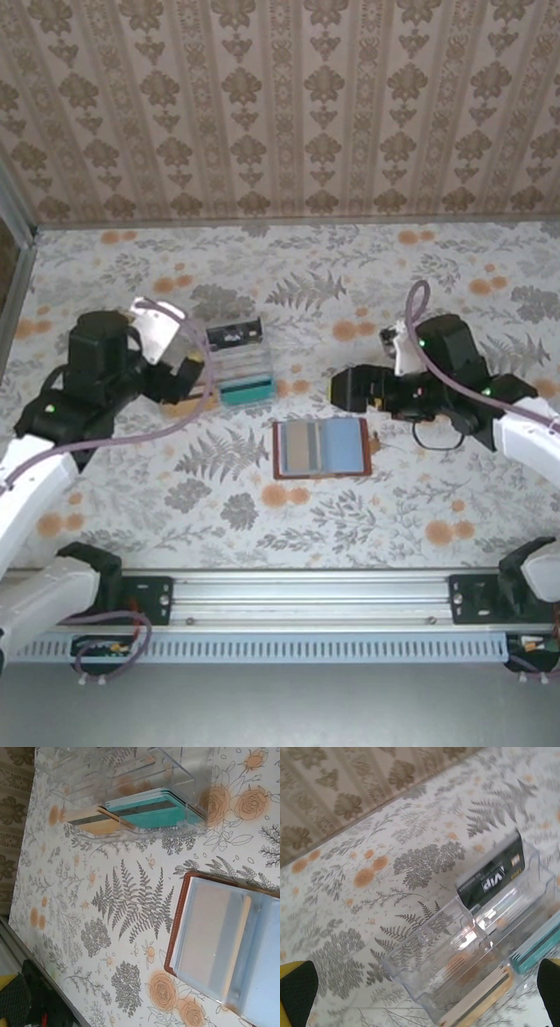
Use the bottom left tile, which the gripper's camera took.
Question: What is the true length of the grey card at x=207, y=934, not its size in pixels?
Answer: 9.5 cm

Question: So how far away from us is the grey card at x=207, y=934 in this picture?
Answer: 23.9 cm

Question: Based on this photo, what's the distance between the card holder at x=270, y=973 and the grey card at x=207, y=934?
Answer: 6.0 cm

